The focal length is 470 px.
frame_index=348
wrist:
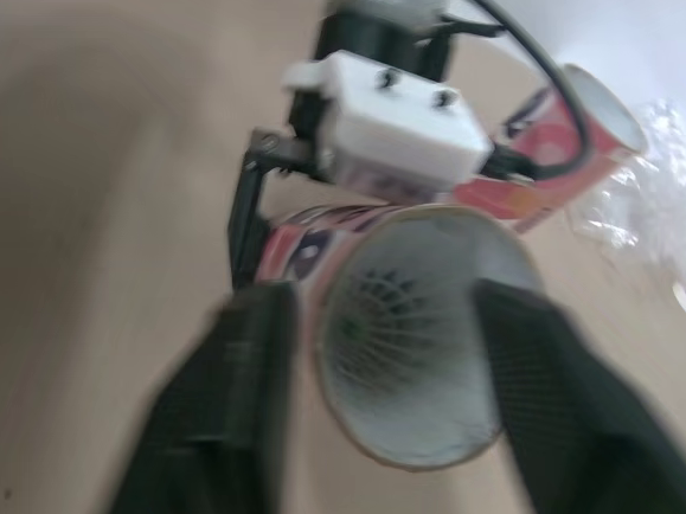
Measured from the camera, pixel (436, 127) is 5.1 inches away.
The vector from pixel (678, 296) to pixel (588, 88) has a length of 15.6 inches.
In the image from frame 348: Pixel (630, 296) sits 19.3 inches from the camera.
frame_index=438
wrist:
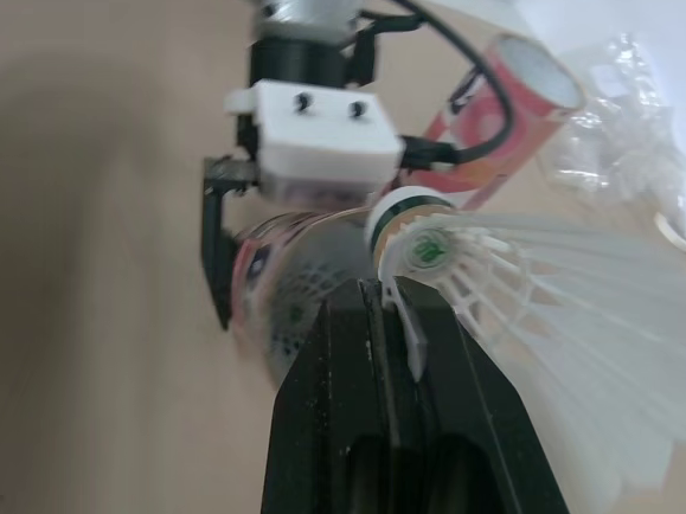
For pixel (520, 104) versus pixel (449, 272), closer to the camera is pixel (449, 272).
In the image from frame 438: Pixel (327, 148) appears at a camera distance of 5.7 inches.
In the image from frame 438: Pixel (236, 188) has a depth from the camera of 8.1 inches.
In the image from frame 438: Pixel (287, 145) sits 5.7 inches from the camera.
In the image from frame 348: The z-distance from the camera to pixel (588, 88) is 11.1 inches.
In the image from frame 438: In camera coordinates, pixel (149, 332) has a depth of 9.3 inches.
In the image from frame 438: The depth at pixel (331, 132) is 6.0 inches.
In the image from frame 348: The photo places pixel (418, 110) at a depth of 5.3 inches.
